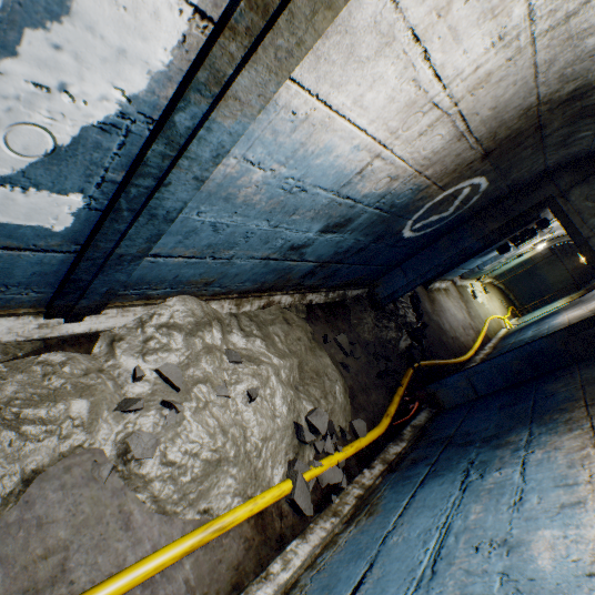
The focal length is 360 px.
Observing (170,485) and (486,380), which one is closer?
(170,485)

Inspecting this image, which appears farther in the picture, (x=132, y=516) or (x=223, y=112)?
(x=132, y=516)

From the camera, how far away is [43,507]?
1404 mm

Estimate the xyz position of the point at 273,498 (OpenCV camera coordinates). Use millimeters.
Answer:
(-142, 1215, 2090)

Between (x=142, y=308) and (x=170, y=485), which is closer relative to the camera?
(x=170, y=485)

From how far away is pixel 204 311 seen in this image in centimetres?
238

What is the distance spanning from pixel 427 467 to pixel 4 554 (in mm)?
2344

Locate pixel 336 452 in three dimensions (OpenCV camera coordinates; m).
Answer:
(0.31, 1.20, 2.71)

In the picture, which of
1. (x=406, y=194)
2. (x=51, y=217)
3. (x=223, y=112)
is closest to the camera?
(x=223, y=112)

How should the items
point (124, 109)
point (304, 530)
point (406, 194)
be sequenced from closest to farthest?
point (124, 109)
point (304, 530)
point (406, 194)

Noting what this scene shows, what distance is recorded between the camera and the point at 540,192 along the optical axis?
11.4ft

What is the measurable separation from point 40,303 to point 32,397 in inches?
16.5

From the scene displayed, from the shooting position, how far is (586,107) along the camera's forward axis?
7.49 ft

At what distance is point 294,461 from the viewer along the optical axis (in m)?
2.31

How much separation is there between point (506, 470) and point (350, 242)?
1.76 metres

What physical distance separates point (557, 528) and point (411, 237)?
2.57 m

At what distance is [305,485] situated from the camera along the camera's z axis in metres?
2.32

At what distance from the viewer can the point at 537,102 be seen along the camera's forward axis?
2044 millimetres

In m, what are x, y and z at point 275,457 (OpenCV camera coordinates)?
(-0.14, 1.05, 2.27)

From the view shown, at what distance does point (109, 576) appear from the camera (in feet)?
4.69

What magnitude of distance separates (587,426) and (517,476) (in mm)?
544

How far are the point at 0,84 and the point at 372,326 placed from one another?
3898mm

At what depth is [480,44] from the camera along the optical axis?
1.41 meters
